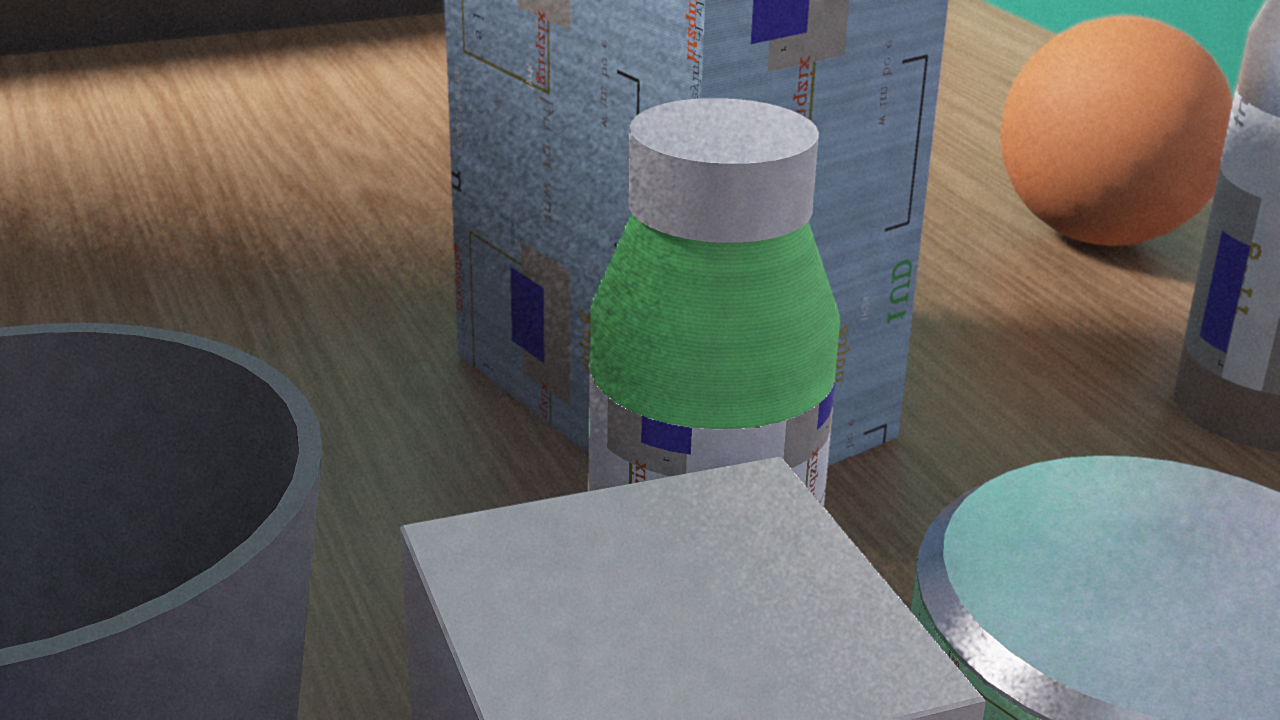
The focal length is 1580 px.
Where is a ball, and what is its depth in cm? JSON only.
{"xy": [1116, 130], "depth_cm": 43.4}
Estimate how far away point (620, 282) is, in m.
0.256
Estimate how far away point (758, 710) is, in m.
0.196
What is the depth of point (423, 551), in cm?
22.4
